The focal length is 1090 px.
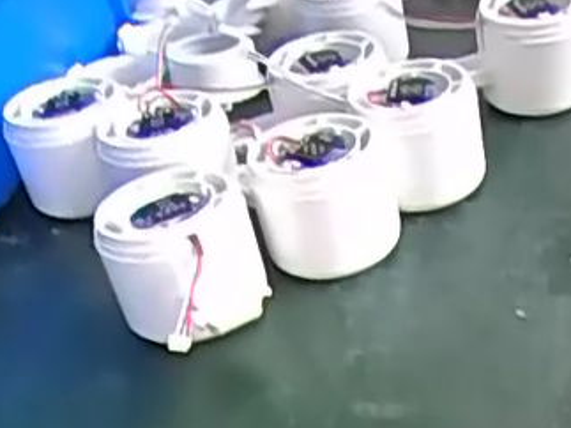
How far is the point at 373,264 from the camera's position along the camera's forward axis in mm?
456

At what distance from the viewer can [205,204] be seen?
0.43 metres

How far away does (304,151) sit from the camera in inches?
17.95

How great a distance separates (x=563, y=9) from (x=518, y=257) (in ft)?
0.47

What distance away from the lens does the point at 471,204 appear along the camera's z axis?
48.4 cm

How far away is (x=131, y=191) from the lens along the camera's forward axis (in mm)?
448

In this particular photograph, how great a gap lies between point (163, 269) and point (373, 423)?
3.92 inches

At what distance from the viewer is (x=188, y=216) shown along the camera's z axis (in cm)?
42.3

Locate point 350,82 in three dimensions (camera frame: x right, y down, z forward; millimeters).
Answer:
(30, -60, 501)

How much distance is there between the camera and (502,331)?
1.324ft

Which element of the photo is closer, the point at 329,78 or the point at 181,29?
the point at 329,78

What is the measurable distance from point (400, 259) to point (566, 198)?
0.08m

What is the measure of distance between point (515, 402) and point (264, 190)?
0.14m

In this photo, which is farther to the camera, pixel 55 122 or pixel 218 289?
pixel 55 122

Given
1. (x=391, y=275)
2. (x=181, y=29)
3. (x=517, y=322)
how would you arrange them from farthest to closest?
(x=181, y=29)
(x=391, y=275)
(x=517, y=322)

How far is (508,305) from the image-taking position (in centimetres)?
41.4

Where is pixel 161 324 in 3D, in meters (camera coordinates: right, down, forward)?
(-0.048, 0.043, 0.434)

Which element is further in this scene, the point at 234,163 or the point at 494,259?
the point at 234,163

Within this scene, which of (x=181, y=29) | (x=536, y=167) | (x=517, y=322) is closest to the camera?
(x=517, y=322)

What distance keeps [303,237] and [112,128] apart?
0.12 meters

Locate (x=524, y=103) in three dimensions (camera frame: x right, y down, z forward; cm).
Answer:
(12.1, -5.7, 54.6)

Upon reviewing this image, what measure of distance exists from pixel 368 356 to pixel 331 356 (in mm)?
15

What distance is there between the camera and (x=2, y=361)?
1.456ft
